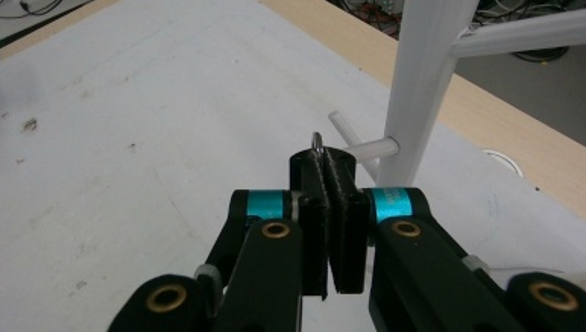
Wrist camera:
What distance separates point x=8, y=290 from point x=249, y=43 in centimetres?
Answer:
35.3 cm
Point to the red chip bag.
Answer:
I can't see the red chip bag here.
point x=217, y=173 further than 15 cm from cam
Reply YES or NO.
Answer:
YES
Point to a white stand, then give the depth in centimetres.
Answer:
x=427, y=67, 11.0 cm
